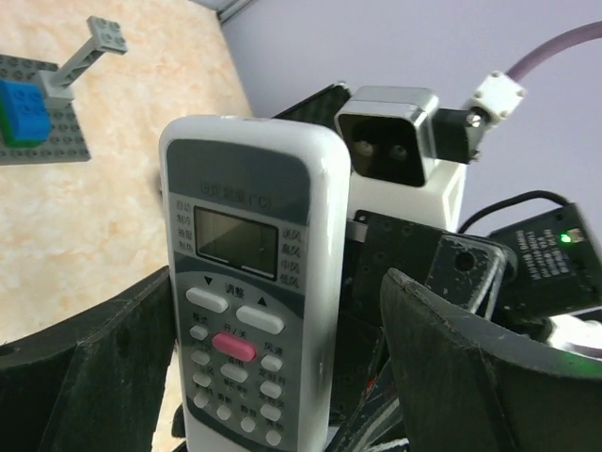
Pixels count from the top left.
The blue block at (9,104): how long (mm)? Format: JSON -> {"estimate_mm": 61}
The table at (14,245) from the remote control at (254,273), distance (mm)? Format: JSON -> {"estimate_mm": 393}
